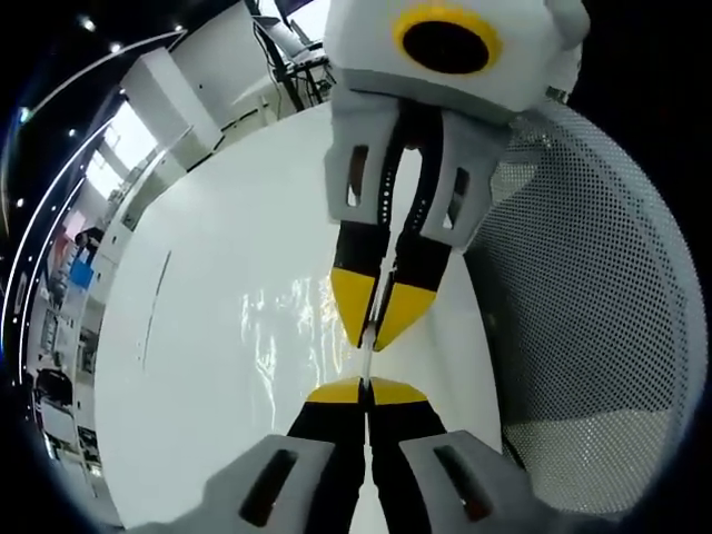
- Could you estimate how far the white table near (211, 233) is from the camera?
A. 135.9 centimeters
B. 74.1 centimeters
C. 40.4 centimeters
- C
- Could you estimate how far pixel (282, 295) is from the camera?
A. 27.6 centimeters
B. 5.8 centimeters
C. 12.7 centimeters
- A
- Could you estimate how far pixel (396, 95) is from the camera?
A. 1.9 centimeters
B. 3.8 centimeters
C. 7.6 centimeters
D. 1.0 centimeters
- C
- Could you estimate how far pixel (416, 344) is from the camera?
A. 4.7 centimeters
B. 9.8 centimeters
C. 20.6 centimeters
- C
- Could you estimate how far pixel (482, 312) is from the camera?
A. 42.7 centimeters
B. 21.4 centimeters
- B
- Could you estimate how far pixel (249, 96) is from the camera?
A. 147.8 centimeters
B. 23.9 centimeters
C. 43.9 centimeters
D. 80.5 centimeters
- A
